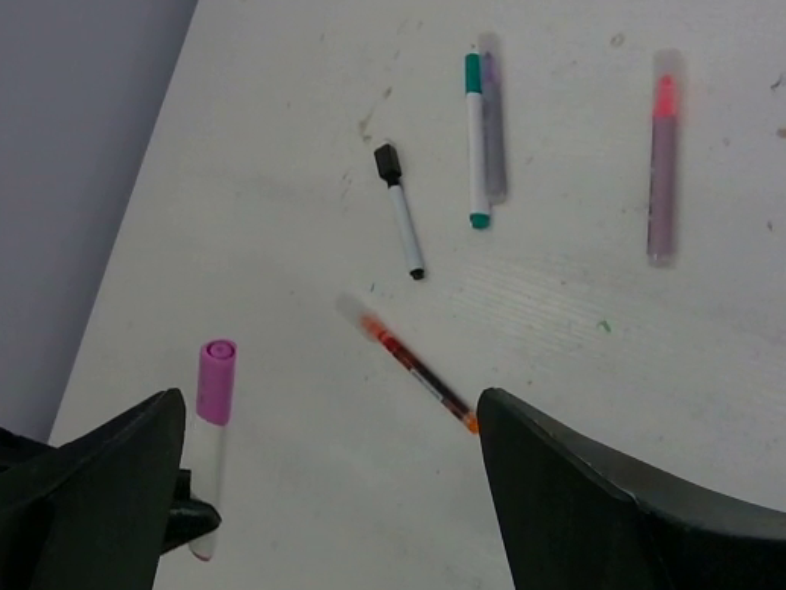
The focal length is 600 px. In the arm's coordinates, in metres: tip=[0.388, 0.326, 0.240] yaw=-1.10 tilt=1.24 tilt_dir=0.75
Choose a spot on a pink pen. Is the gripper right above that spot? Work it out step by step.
Pink pen: at (218, 356)
Going straight down, the gripper lands at: (597, 426)
Gap right in the picture ≈ -0.055 m
Gap up in the picture ≈ 0.013 m
Picture right, in the arm's axes = (cos(yaw), sin(yaw)) = (cos(-1.10), sin(-1.10)) = (0.454, -0.891)
Picture up, in the arm's axes = (-sin(yaw), cos(yaw)) = (0.891, 0.454)
Move = gap right × picture right + gap up × picture up = -0.055 × (0.454, -0.891) + 0.013 × (0.891, 0.454) = (-0.013, 0.055) m
New position = tip + move = (0.388, 0.326) + (-0.013, 0.055) = (0.375, 0.381) m
Distance to move = √((-0.013)² + 0.055²) = 0.057 m
Lined up (within 0.02 m)? 0.057 ≥ 0.02, so no
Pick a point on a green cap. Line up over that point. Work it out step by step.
Green cap: at (473, 76)
Going straight down, the gripper lands at: (597, 426)
Gap right in the picture ≈ -0.048 m
Gap up in the picture ≈ 0.230 m
Picture right, in the arm's axes = (cos(yaw), sin(yaw)) = (cos(-1.10), sin(-1.10)) = (0.454, -0.891)
Picture up, in the arm's axes = (-sin(yaw), cos(yaw)) = (0.891, 0.454)
Move = gap right × picture right + gap up × picture up = -0.048 × (0.454, -0.891) + 0.230 × (0.891, 0.454) = (0.183, 0.147) m
New position = tip + move = (0.388, 0.326) + (0.183, 0.147) = (0.571, 0.473) m
Distance to move = √(0.183² + 0.147²) = 0.235 m
Lined up already (within 0.02 m)? 0.235 ≥ 0.02, so no
